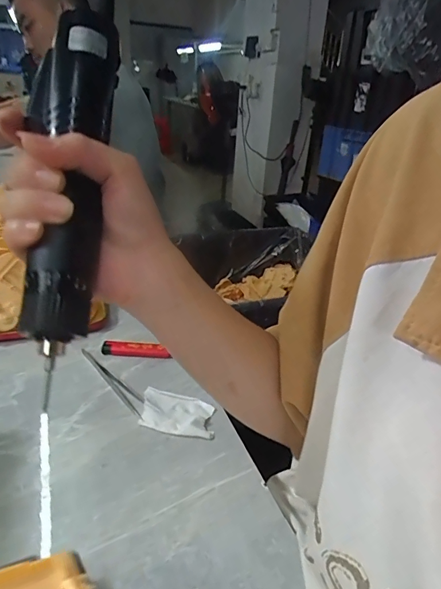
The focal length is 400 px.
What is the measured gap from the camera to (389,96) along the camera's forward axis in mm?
1517

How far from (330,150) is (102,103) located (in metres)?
1.734

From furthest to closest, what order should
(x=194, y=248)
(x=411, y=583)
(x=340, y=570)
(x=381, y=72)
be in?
(x=381, y=72) > (x=194, y=248) > (x=340, y=570) > (x=411, y=583)

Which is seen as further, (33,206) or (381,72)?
(381,72)

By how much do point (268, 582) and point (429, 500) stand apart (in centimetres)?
13.8

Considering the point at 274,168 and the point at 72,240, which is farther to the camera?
the point at 274,168

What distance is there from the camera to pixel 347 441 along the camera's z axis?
0.230 meters

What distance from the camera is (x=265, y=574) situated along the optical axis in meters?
0.274

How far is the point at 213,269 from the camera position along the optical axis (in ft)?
3.645

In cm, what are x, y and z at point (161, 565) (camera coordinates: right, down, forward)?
(-4.0, 18.2, 27.5)

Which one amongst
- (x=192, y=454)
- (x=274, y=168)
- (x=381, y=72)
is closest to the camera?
(x=192, y=454)

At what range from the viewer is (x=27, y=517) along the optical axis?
300mm

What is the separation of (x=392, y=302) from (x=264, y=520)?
199 mm

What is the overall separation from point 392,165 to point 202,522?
0.907 ft

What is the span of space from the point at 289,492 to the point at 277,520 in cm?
5.5

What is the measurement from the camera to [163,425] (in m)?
0.380

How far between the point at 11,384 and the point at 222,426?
224 millimetres

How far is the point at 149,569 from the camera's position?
0.273m

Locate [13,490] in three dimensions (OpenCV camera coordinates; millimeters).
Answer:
(-161, 152, 316)

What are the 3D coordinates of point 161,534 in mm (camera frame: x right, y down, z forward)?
(-43, 172, 293)

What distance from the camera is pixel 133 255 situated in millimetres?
220

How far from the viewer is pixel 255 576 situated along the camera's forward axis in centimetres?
27.2
